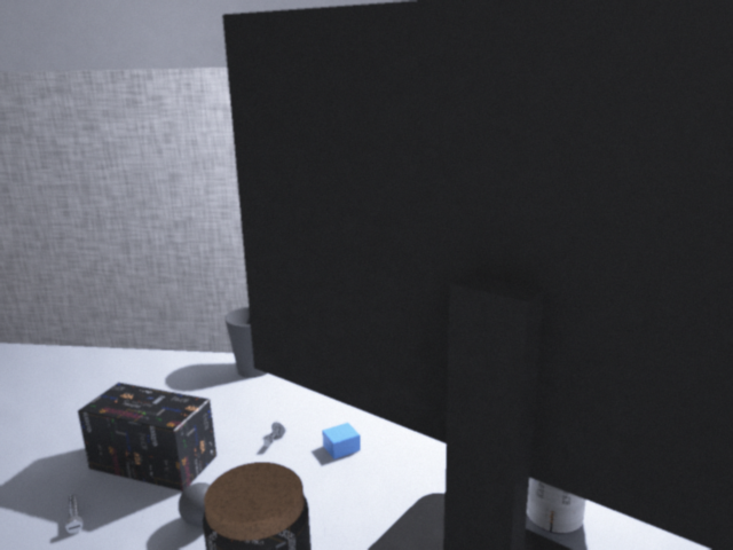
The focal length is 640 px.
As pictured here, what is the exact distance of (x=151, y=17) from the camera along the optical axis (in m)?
2.646

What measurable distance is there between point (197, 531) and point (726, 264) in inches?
19.92

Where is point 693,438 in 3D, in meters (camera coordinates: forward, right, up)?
(0.378, 0.194, -0.097)

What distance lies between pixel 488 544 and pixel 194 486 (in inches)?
11.37

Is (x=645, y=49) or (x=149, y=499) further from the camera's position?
(x=149, y=499)

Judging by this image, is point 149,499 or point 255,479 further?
point 149,499

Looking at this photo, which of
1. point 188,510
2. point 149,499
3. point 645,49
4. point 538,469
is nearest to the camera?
point 645,49

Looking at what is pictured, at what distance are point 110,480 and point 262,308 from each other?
0.892 ft

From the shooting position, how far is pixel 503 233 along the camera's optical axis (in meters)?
0.417

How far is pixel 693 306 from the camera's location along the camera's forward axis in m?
0.357

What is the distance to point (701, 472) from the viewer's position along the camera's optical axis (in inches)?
14.99

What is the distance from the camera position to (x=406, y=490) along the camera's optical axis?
0.653m

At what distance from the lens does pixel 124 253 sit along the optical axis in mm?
1242

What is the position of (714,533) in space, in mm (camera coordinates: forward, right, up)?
(387, 211, -157)

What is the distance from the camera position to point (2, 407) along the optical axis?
825 mm

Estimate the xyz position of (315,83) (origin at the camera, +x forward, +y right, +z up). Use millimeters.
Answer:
(478, -38, 144)

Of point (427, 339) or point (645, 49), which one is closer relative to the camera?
point (645, 49)

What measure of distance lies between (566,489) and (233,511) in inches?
9.09

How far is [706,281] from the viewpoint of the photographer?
1.146 feet

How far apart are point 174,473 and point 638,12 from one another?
578 mm

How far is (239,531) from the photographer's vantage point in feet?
1.404

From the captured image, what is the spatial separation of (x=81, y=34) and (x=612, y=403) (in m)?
2.732

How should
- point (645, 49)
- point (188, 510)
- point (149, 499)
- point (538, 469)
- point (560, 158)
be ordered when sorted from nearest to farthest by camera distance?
point (645, 49), point (560, 158), point (538, 469), point (188, 510), point (149, 499)
